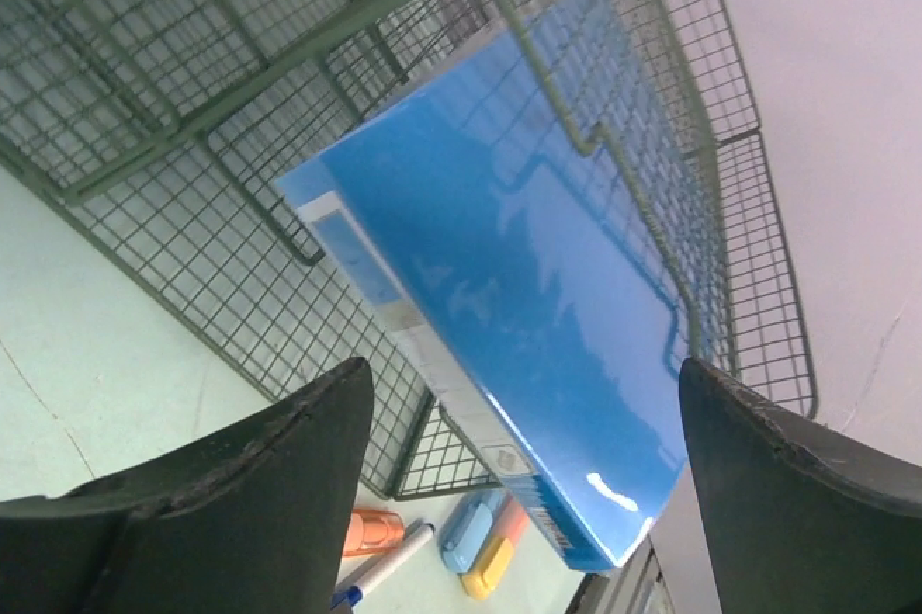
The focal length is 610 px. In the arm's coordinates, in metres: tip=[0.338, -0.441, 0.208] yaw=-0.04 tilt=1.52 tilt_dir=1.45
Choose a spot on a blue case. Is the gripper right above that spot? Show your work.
Blue case: pixel (481, 229)
Going straight down, the gripper lands at: (97, 495)
Offset right in the picture ≈ -0.006 m (as if seen from straight overhead; perspective puts the point's pixel right of the landing spot)
Offset up in the picture ≈ 0.049 m
Picture right, in the arm's axes = (cos(yaw), sin(yaw)) = (cos(-0.04), sin(-0.04)) = (0.999, -0.040)
Picture up, in the arm's axes = (-sin(yaw), cos(yaw)) = (0.040, 0.999)
Move = offset right × picture right + offset up × picture up = -0.006 × (0.999, -0.040) + 0.049 × (0.040, 0.999) = (-0.004, 0.049) m
Goal = tip + move = (0.338, -0.441) + (-0.004, 0.049) = (0.334, -0.392) m
Distance to move = √((-0.004)² + 0.049²) = 0.049 m
Lined up (within 0.02 m)? 0.049 ≥ 0.02, so no
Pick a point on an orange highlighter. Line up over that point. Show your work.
Orange highlighter: pixel (481, 579)
Going straight down, the gripper lands at: (97, 495)
Offset right in the picture ≈ 0.240 m
Offset up in the picture ≈ 0.003 m
Picture right, in the arm's axes = (cos(yaw), sin(yaw)) = (cos(-0.04), sin(-0.04)) = (0.999, -0.040)
Picture up, in the arm's axes = (-sin(yaw), cos(yaw)) = (0.040, 0.999)
Move = offset right × picture right + offset up × picture up = 0.240 × (0.999, -0.040) + 0.003 × (0.040, 0.999) = (0.240, -0.007) m
Goal = tip + move = (0.338, -0.441) + (0.240, -0.007) = (0.578, -0.448) m
Distance to move = √(0.240² + (-0.007)²) = 0.240 m
Lined up before moving (within 0.02 m)? 0.240 ≥ 0.02, so no
